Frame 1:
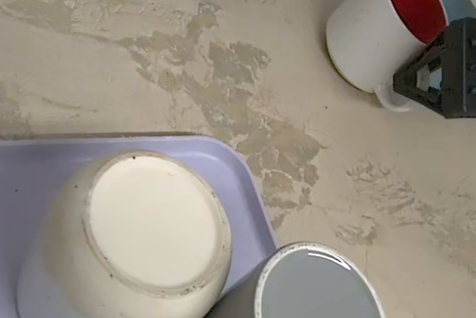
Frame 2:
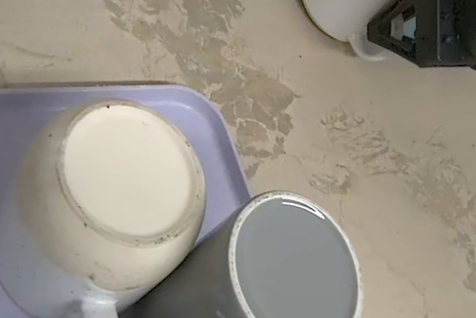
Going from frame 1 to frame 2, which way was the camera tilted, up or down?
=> down
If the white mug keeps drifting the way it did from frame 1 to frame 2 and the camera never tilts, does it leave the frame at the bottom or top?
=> top
